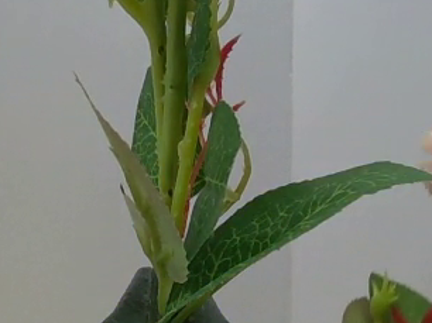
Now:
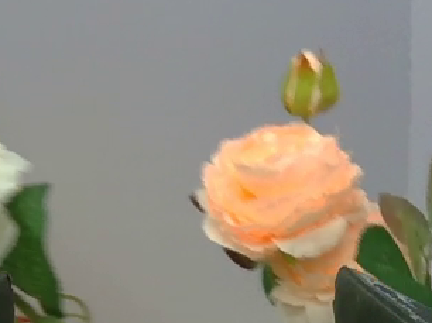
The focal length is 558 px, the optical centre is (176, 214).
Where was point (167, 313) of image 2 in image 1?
out of view
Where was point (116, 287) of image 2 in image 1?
out of view
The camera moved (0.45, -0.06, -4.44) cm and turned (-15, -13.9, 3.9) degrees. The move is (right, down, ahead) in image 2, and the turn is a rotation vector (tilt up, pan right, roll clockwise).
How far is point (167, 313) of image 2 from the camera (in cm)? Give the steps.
In image 1: out of view, so can't triangulate
Depth by eye ≈ 68.0 cm
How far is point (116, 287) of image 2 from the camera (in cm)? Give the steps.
In image 1: out of view, so can't triangulate
Depth by eye ≈ 64.8 cm
